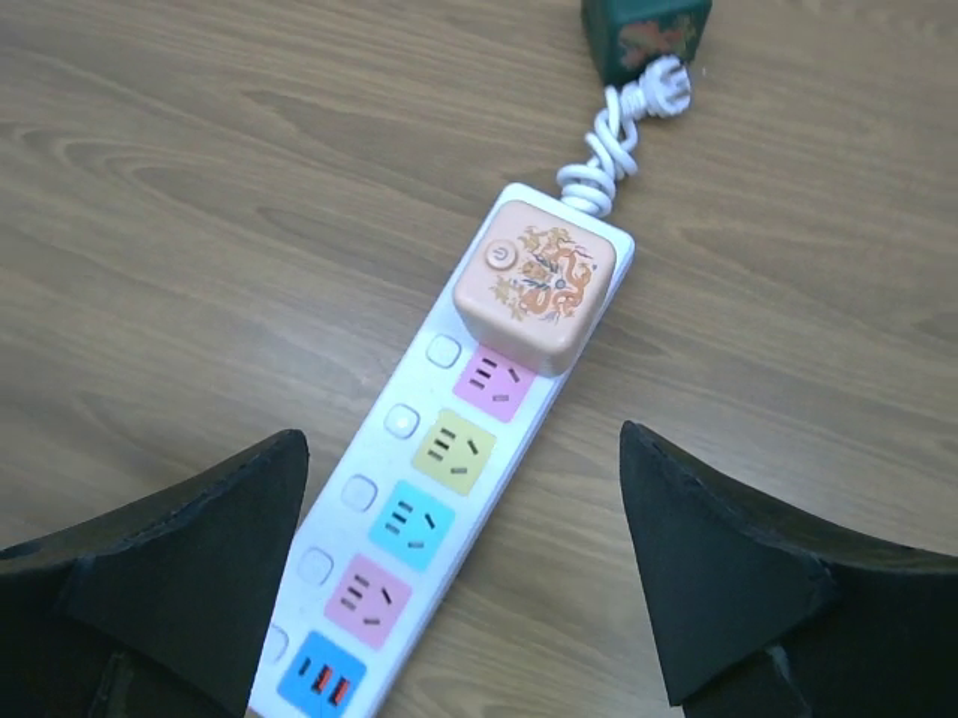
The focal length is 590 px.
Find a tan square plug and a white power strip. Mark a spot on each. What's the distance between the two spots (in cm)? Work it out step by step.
Tan square plug: pixel (530, 290), depth ≈ 24.7 cm
White power strip: pixel (386, 534), depth ≈ 29.3 cm
Gap in the image plane ≈ 13.3 cm
Depth gap = 29.3 - 24.7 = 4.6 cm
Total distance = sqrt(gap in the image plane^2 + depth gap^2) = sqrt(13.3^2 + 4.6^2) = 14.1 cm
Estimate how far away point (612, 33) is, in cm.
31.2
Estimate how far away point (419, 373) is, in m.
0.307
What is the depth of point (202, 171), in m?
0.381
